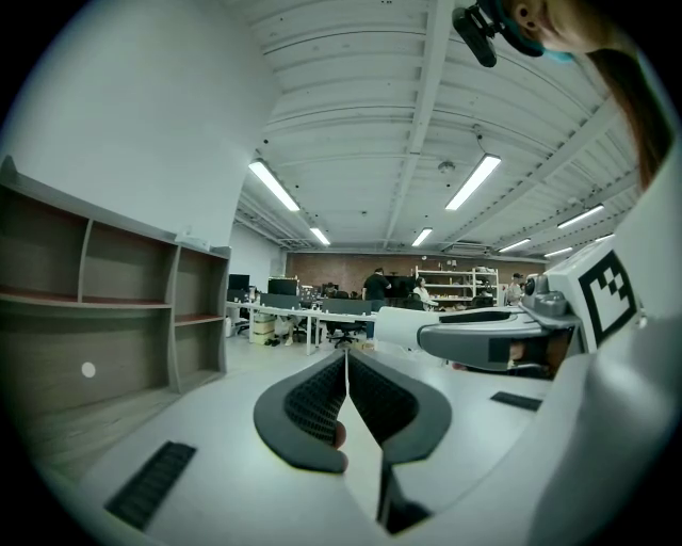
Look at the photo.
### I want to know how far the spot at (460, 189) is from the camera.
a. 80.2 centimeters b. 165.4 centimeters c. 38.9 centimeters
b

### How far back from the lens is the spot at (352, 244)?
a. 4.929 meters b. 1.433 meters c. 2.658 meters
a

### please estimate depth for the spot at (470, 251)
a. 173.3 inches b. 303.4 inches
a

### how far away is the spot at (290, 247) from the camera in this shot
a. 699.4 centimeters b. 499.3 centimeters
b

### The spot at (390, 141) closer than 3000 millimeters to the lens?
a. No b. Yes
b

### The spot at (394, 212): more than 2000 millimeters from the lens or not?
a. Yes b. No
a

